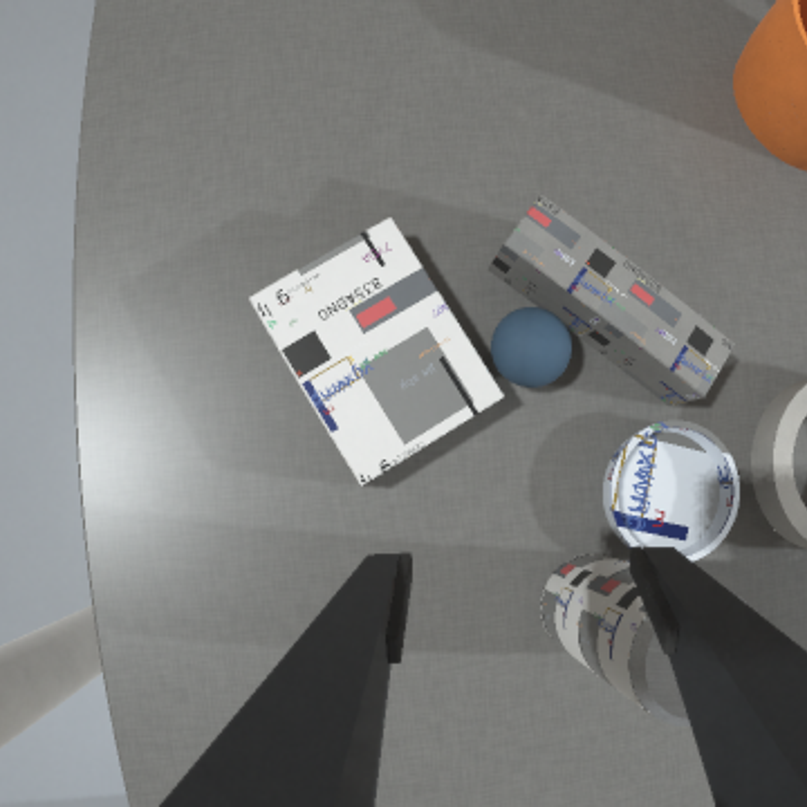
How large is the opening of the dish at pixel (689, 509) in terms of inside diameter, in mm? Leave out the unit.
67

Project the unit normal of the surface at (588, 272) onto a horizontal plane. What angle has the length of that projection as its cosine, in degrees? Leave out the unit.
90

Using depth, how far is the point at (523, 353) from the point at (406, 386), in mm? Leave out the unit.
56

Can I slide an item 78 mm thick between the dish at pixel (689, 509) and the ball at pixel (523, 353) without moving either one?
Nope.

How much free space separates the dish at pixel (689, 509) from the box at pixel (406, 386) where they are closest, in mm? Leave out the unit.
67

